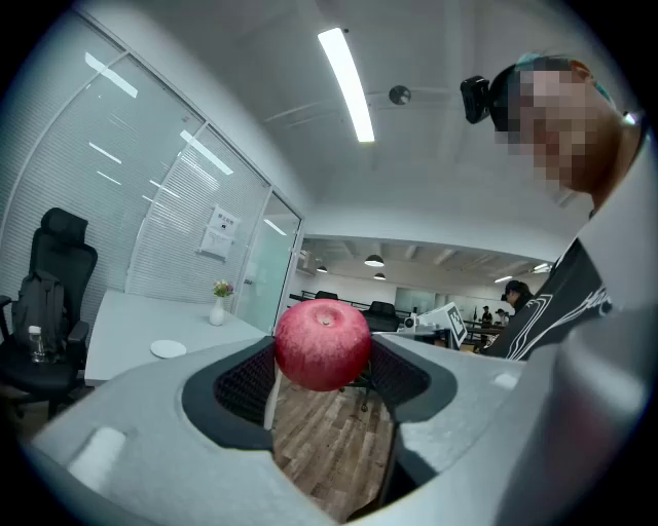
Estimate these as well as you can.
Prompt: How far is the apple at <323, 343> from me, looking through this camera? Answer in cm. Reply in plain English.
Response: The camera sees the apple at <323, 343> at a depth of 8 cm.

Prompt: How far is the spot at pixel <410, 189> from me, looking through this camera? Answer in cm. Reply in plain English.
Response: The camera sees the spot at pixel <410, 189> at a depth of 241 cm.

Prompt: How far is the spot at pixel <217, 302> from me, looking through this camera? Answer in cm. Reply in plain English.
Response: The camera sees the spot at pixel <217, 302> at a depth of 93 cm.

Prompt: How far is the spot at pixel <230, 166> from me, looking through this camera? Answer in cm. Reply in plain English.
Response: The camera sees the spot at pixel <230, 166> at a depth of 140 cm.

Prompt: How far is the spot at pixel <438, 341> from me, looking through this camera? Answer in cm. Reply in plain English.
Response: The camera sees the spot at pixel <438, 341> at a depth of 18 cm.

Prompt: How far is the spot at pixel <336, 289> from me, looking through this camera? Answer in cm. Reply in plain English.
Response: The camera sees the spot at pixel <336, 289> at a depth of 661 cm.

